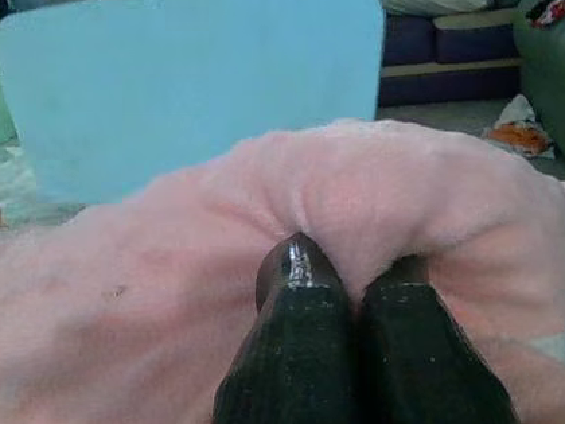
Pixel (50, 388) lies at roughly 10.9 cm from the camera.
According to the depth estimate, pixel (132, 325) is 11.3 cm from the camera.
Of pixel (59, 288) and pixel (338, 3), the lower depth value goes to pixel (59, 288).
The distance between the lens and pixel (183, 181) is 12.8 cm.
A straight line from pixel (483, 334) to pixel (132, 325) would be 6.9 cm long.
